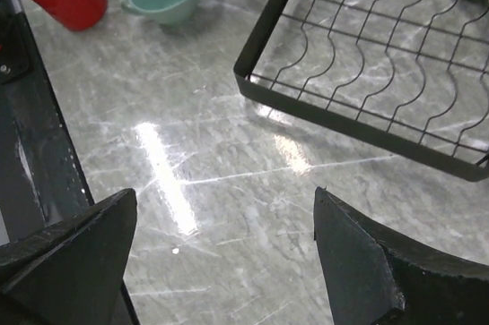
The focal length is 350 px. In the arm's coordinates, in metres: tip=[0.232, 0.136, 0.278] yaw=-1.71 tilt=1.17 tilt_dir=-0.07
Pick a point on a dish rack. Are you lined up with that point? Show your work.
Dish rack: at (367, 46)
Going straight down, the gripper lands at: (272, 235)
Gap right in the image ≈ 0.126 m
Gap up in the image ≈ 0.230 m
Image right, in the arm's axes = (cos(yaw), sin(yaw)) = (cos(-1.71), sin(-1.71)) = (-0.139, -0.990)
Image up, in the arm's axes = (-sin(yaw), cos(yaw)) = (0.990, -0.139)
Move = gap right × image right + gap up × image up = 0.126 × (-0.139, -0.990) + 0.230 × (0.990, -0.139) = (0.210, -0.157) m
New position = tip + move = (0.232, 0.136) + (0.210, -0.157) = (0.442, -0.021) m
Distance to move = √(0.210² + (-0.157)²) = 0.262 m
Lined up (within 0.02 m)? 0.262 ≥ 0.02, so no
